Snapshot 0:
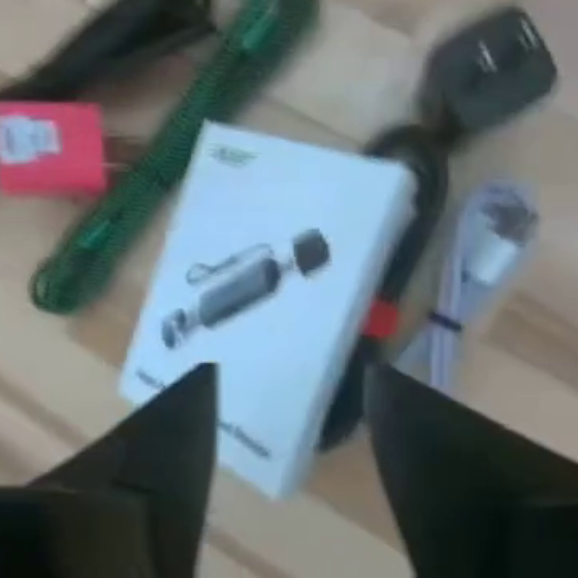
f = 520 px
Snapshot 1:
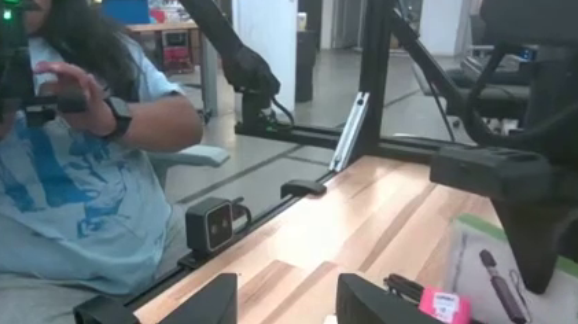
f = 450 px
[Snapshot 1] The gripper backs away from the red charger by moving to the left.
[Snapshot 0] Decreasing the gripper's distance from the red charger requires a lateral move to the left.
